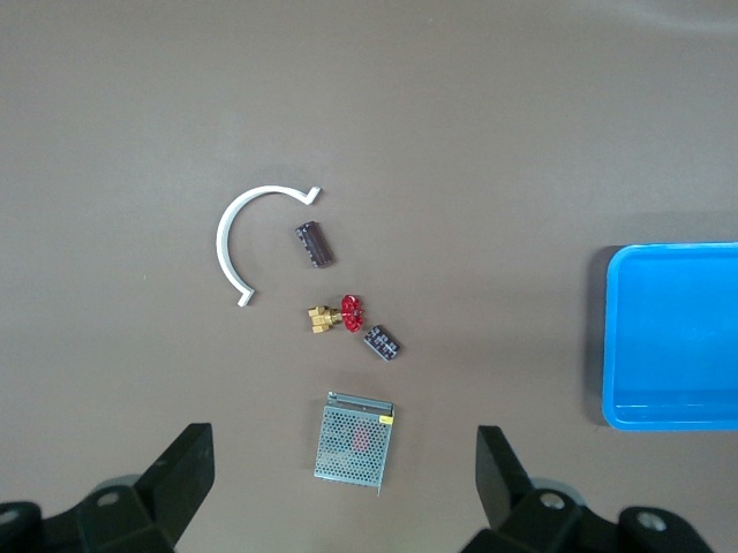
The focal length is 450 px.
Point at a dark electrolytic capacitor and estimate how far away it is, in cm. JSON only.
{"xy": [308, 233], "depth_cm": 62.0}
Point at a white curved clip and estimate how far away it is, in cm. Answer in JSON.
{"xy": [224, 227], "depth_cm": 62.5}
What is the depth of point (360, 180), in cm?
63.0
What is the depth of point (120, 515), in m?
0.098
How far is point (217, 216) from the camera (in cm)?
64.3
